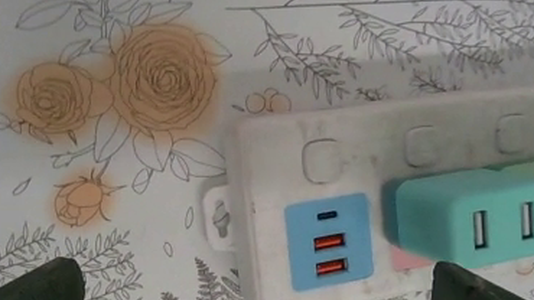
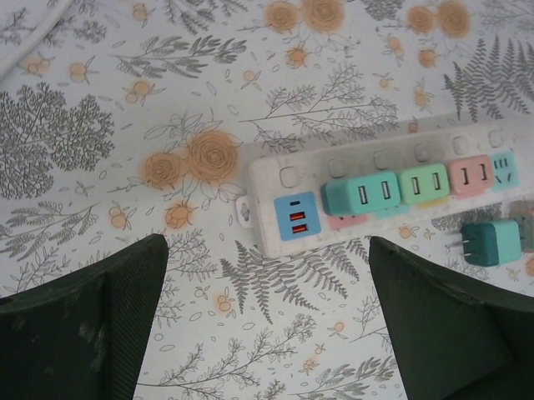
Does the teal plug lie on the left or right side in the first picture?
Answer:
Right.
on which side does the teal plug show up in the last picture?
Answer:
Right.
